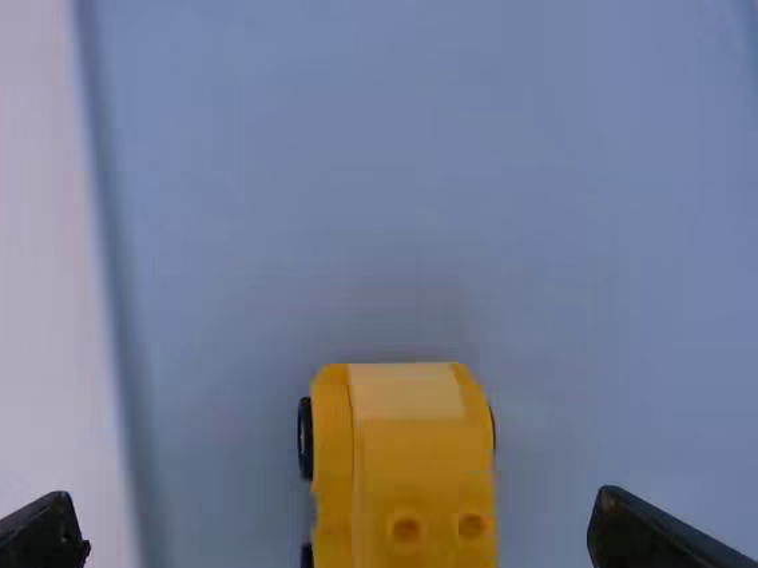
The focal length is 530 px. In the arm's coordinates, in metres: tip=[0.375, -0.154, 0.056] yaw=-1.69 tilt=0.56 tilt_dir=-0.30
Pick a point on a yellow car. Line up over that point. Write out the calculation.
Yellow car: pixel (419, 455)
Spot straight below the gripper: (318, 474)
Gap right in the image ≈ 0.023 m
Gap up in the image ≈ 0.007 m
Image right, in the arm's axes = (cos(yaw), sin(yaw)) = (cos(-1.69), sin(-1.69)) = (-0.119, -0.993)
Image up, in the arm's axes = (-sin(yaw), cos(yaw)) = (0.993, -0.119)
Move = gap right * image right + gap up * image up = 0.023 * (-0.119, -0.993) + 0.007 * (0.993, -0.119) = (0.004, -0.024) m
Goal = tip + move = (0.375, -0.154) + (0.004, -0.024) = (0.379, -0.178) m
Length of the move = sqrt(0.004^2 + (-0.024)^2) = 0.024 m
Lined up to begin with (within 0.02 m)? 0.024 >= 0.02, so no
